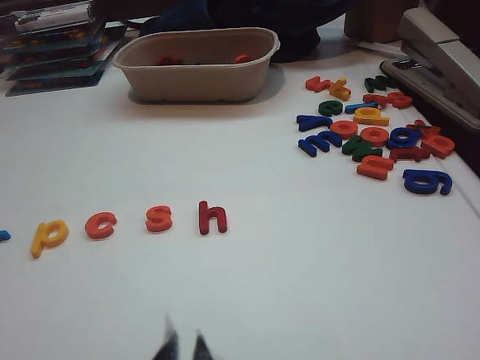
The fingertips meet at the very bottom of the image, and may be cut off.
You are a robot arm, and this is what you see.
Q1. Operator question: is the stapler near x=440, y=69 on the right of the gripper?
A1. Yes.

Q2. Robot, how far forward along the tool axis is the stapler near x=440, y=69 from your fingertips, in millimeters? Digits only.
A2. 309

